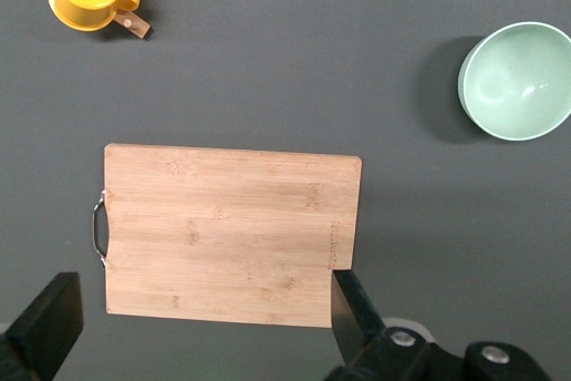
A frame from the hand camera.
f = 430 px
1. Along the approach axis only, how far from the fingertips to the bamboo cutting board seen at (225,236)? Reply in plain English.
Approximately 0.401 meters.
